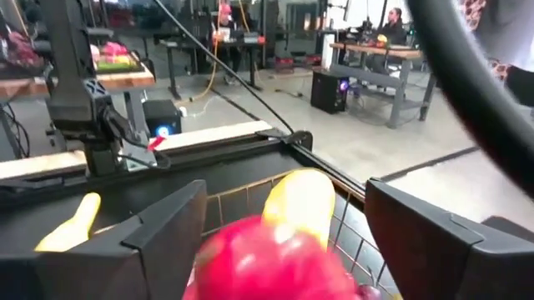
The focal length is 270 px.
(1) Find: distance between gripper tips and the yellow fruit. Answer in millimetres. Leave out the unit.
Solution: 134
